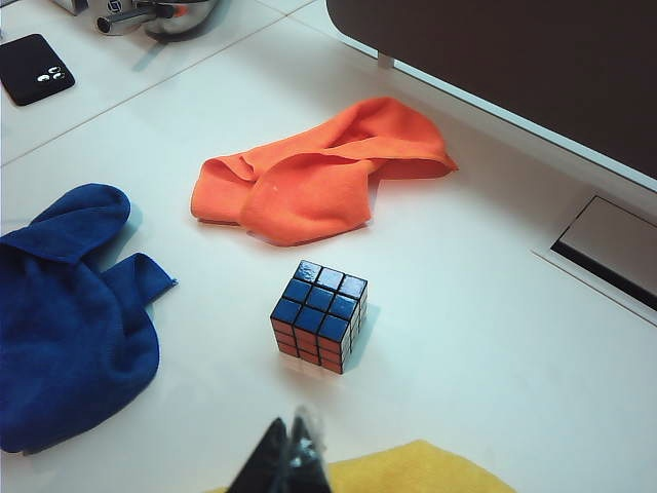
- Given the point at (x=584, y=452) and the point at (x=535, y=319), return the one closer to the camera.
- The point at (x=584, y=452).
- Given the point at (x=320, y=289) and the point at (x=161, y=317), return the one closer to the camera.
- The point at (x=320, y=289).
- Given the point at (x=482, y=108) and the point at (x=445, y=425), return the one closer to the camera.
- The point at (x=445, y=425).
